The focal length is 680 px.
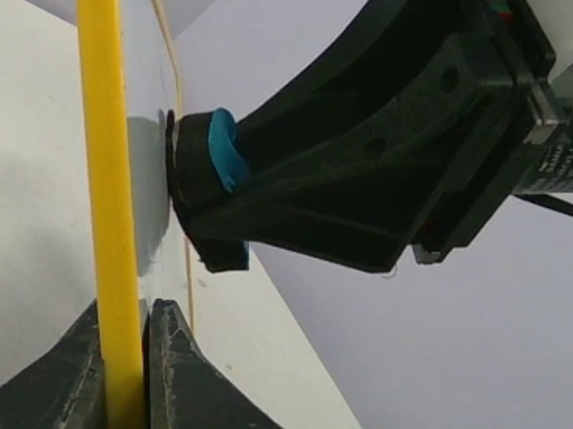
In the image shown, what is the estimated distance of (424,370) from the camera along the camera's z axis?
30.91 inches

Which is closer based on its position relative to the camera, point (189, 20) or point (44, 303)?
point (44, 303)

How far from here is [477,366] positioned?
76.5cm

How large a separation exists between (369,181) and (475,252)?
0.56m

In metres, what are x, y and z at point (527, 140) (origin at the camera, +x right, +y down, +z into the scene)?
(0.069, -0.021, 0.214)

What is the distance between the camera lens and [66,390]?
0.286 ft

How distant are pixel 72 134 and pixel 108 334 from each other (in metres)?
0.56

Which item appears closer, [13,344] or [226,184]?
[226,184]

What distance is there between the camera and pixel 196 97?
0.94 meters

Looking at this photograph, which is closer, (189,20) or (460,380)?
(460,380)

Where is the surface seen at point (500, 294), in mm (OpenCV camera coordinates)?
(222, 86, 765)

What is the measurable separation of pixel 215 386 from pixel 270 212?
163 millimetres

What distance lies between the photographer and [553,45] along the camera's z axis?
8.45 inches

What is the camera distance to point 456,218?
0.25 m

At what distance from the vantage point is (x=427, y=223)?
261 millimetres

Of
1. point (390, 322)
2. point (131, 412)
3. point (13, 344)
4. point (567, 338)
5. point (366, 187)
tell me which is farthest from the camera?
point (390, 322)

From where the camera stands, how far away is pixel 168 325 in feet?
0.39

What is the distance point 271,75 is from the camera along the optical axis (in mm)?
896

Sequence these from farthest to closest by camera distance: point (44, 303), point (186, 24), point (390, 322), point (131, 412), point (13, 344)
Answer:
point (186, 24) → point (390, 322) → point (44, 303) → point (13, 344) → point (131, 412)

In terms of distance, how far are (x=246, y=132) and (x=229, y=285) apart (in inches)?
18.09

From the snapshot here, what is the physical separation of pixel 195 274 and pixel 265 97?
32.9 cm

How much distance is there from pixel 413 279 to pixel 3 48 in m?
0.51

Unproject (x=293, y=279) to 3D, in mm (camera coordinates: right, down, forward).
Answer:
(5, 80, 850)
